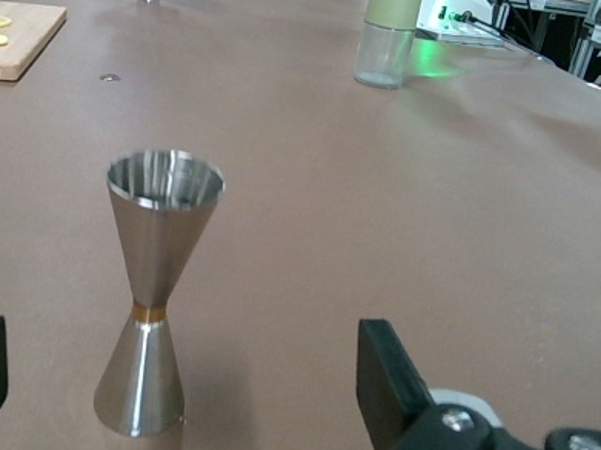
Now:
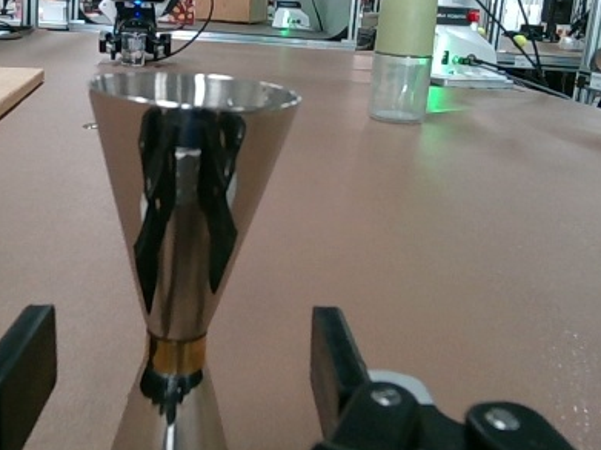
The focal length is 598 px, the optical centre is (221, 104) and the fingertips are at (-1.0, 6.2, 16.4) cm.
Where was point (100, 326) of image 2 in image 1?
[108, 269]
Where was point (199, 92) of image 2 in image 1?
[169, 179]
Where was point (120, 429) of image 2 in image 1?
[117, 346]
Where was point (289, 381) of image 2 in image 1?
[240, 324]
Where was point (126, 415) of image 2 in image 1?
[121, 337]
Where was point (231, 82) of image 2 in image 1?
[190, 163]
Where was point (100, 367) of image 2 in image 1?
[107, 299]
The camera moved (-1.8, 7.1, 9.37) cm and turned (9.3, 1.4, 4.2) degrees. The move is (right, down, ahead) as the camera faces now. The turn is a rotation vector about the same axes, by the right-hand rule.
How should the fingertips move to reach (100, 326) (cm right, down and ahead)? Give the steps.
Match in image 1: (108, 269)
Lens distortion: small
Corrected for the turn = (108, 269) rotated by (-9.3, -1.4, -4.2) degrees = (102, 390)
Parallax in y = 390 - 326 = 64 px
Pixels from centre = 390 - 104 = 286 px
Depth = (focal length · move down - pixels from centre · move ahead) / parallax = (598 · 7.1 - 286 · 9.37) / 64 = (4245.8 - 2679.82) / 64 = 1565.98 / 64 = 24.5 cm
Right of the camera = (x - centre x) · depth / focal length = (100 - 221) · 24.5 / 598 = -5.0 cm
Down from the camera = (y - centre y) · depth / focal length = (326 - 104) · 24.5 / 598 = 9.1 cm
Offset = (right, down, depth) - fingertips = (-5.0, 9.1, 24.5) - (-1.0, 6.2, 16.4) = (-4.0, 2.9, 8.1) cm
Between the fingers? no
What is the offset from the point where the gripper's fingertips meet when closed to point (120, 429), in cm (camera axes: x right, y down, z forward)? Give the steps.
Match in image 1: (117, 346)
Lens distortion: small
Corrected for the turn = (117, 346) rotated by (-9.3, -1.4, -4.2) degrees = (116, 478)
Parallax in y = 478 - 429 = 49 px
Pixels from centre = 478 - 104 = 374 px
Depth = (focal length · move down - pixels from centre · move ahead) / parallax = (598 · 7.1 - 374 · 9.37) / 49 = (4245.8 - 3504.38) / 49 = 741.42 / 49 = 15.1 cm
Right of the camera = (x - centre x) · depth / focal length = (120 - 221) · 15.1 / 598 = -2.6 cm
Down from the camera = (y - centre y) · depth / focal length = (429 - 104) · 15.1 / 598 = 8.2 cm
Offset = (right, down, depth) - fingertips = (-2.6, 8.2, 15.1) - (-1.0, 6.2, 16.4) = (-1.6, 2.0, -1.3) cm
Between the fingers? no
